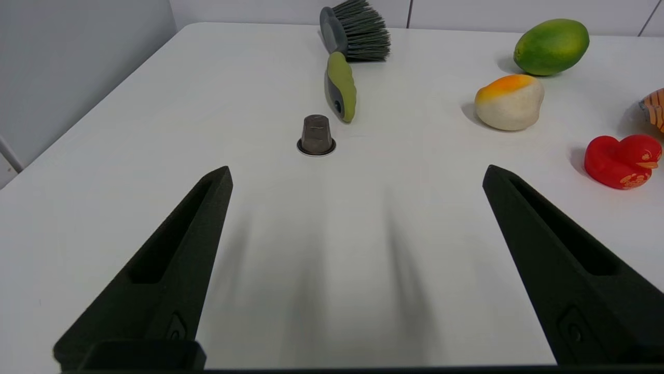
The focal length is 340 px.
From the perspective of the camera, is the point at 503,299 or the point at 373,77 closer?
the point at 503,299

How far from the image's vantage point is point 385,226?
0.24 meters

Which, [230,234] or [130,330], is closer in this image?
[130,330]

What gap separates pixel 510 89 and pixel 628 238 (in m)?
0.16

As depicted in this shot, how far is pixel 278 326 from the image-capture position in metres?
0.18

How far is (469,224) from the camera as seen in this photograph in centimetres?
24.1

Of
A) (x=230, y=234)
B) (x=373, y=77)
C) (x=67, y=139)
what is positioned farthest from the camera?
(x=373, y=77)

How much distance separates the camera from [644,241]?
0.23 meters

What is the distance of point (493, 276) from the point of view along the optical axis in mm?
208

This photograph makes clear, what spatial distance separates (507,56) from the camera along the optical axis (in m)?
0.49

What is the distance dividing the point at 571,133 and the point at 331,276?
29.5 centimetres

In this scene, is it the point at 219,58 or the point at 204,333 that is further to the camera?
the point at 219,58

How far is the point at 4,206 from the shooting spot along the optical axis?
9.61 inches

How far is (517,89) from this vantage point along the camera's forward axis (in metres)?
0.31

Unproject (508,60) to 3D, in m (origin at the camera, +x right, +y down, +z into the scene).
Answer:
(0.246, -0.188, 0.476)

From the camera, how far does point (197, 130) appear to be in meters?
0.33

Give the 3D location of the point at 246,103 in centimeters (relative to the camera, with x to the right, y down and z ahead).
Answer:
(-10.0, -9.7, 36.8)

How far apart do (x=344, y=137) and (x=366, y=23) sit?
0.21m

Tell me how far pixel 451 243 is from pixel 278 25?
496 mm

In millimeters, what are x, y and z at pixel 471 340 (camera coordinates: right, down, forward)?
(72, 80, 178)

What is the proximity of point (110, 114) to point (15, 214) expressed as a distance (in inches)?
5.70

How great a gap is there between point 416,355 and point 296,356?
0.06 m

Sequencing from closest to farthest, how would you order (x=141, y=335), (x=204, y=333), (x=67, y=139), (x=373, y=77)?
(x=141, y=335) < (x=204, y=333) < (x=67, y=139) < (x=373, y=77)
